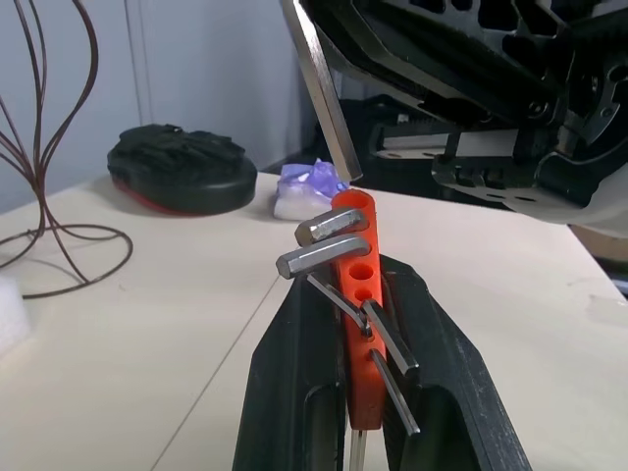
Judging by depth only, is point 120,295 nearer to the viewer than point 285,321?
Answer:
no
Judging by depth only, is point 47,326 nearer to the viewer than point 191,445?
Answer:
no
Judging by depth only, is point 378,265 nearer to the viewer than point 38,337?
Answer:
yes
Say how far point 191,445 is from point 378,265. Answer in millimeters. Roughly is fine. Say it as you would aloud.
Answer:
two hundred thirty-five millimetres
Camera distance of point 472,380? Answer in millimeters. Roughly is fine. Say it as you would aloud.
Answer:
sixty-one millimetres
